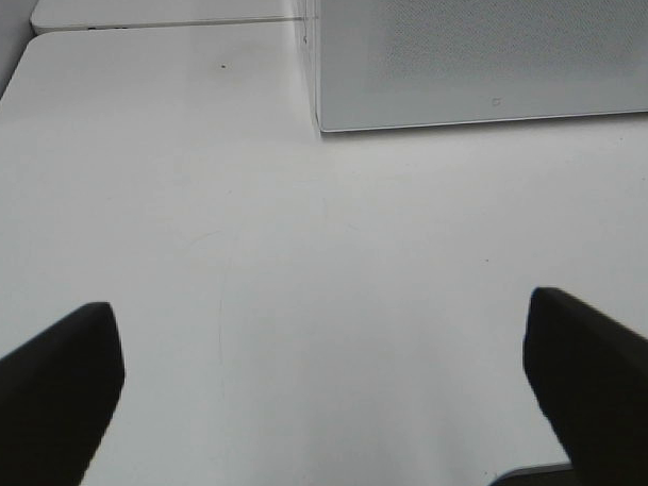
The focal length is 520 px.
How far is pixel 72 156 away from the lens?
0.53 m

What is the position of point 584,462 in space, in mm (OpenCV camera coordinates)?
(49, 41, 103)

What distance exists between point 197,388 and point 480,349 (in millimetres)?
207

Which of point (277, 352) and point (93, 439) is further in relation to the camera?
point (277, 352)

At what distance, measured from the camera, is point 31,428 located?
0.09 metres

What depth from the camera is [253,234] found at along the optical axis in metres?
0.47

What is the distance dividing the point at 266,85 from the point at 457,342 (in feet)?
1.21

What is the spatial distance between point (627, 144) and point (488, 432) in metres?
0.35

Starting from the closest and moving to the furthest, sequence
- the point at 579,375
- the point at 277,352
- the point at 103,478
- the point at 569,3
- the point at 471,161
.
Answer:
the point at 579,375 < the point at 103,478 < the point at 277,352 < the point at 569,3 < the point at 471,161

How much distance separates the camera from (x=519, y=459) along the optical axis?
1.139 feet

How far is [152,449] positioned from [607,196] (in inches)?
17.18

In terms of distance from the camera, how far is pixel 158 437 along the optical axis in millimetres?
357

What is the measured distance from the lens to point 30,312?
417mm

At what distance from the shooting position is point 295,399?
1.220 ft

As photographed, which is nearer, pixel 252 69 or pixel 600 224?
pixel 600 224

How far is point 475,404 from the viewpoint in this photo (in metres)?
0.37

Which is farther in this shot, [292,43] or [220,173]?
[292,43]

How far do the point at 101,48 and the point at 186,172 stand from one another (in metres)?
0.27

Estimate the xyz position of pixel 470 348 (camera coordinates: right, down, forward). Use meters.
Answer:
(0.109, 0.078, 0.396)

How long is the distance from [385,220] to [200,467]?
248 millimetres

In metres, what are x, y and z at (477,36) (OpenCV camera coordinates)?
(0.137, -0.184, 0.463)

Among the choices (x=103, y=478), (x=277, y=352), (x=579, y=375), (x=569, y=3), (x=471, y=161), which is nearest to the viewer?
(x=579, y=375)

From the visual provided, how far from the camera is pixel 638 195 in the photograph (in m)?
0.49
